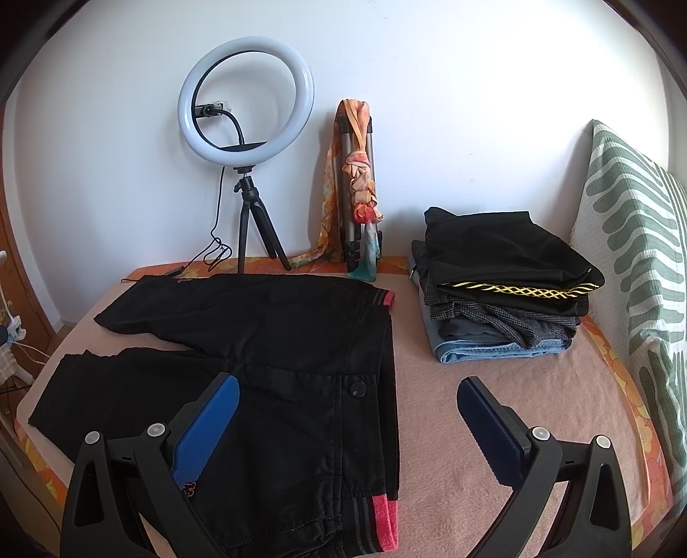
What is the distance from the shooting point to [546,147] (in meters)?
0.38

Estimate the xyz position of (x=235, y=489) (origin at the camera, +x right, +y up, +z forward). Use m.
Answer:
(-0.101, -0.176, 0.183)

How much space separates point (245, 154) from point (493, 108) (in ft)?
1.57

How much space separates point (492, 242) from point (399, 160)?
23.4 centimetres

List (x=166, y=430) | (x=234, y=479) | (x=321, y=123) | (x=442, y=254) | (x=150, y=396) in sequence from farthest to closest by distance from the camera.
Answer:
(x=321, y=123), (x=442, y=254), (x=150, y=396), (x=234, y=479), (x=166, y=430)

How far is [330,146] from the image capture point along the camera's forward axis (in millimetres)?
421

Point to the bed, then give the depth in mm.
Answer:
[494,378], 289 mm

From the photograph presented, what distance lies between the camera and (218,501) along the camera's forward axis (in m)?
0.17

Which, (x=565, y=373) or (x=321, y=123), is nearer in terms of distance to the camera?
(x=565, y=373)

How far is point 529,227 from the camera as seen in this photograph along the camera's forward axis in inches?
14.35

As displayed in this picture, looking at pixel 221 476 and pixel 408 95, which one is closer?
pixel 221 476

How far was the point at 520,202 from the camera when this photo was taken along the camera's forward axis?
0.47 m

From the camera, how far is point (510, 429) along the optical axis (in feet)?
0.21

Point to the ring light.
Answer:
(246, 95)

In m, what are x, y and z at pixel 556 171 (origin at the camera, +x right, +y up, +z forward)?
(0.472, 0.282, 0.405)

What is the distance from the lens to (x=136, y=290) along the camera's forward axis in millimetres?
497

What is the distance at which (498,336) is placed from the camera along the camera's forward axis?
0.948 ft

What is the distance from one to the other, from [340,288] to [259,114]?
1.250 feet

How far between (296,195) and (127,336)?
1.453 feet
